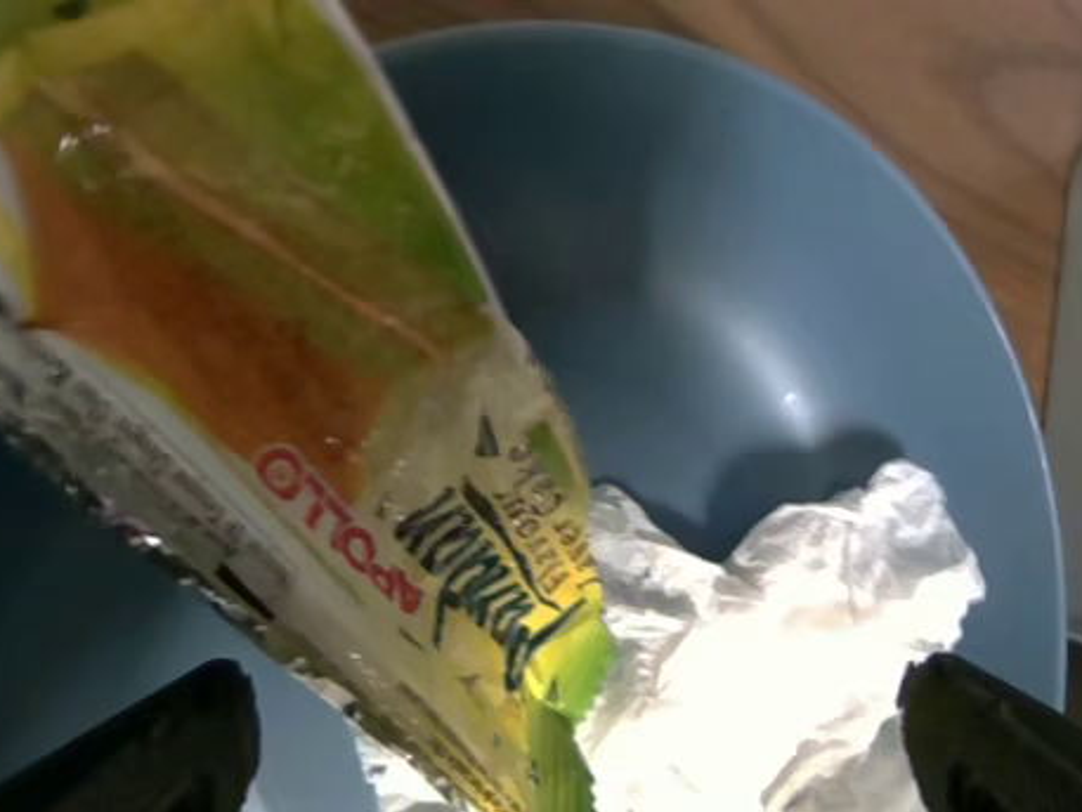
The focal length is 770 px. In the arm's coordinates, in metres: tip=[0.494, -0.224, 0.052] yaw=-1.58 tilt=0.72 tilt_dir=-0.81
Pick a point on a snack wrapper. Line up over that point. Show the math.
Snack wrapper: pixel (135, 223)
Going straight down, the gripper lands at: (498, 659)
Offset right in the image ≈ -0.048 m
Offset up in the image ≈ 0.050 m
Image right, in the arm's axes = (cos(yaw), sin(yaw)) = (cos(-1.58), sin(-1.58)) = (-0.009, -1.000)
Image up, in the arm's axes = (-sin(yaw), cos(yaw)) = (1.000, -0.009)
Move = offset right · image right + offset up · image up = -0.048 · (-0.009, -1.000) + 0.050 · (1.000, -0.009) = (0.050, 0.048) m
New position = tip + move = (0.494, -0.224) + (0.050, 0.048) = (0.544, -0.176) m
Length of the move = √(0.050² + 0.048²) = 0.069 m
Lined up before the move (within 0.02 m)? 0.069 ≥ 0.02, so no
